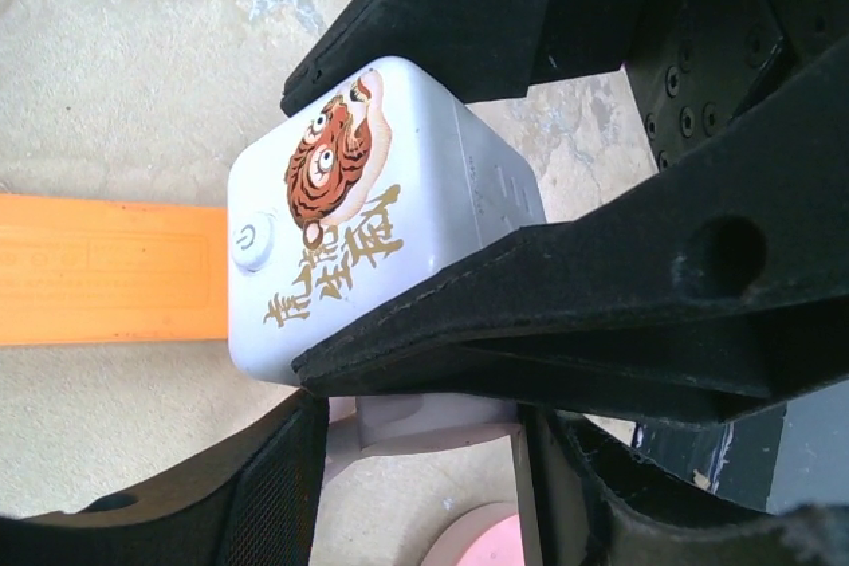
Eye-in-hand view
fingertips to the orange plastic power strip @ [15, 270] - 0.145 meters
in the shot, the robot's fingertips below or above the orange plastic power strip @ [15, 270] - below
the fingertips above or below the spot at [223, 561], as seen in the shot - above
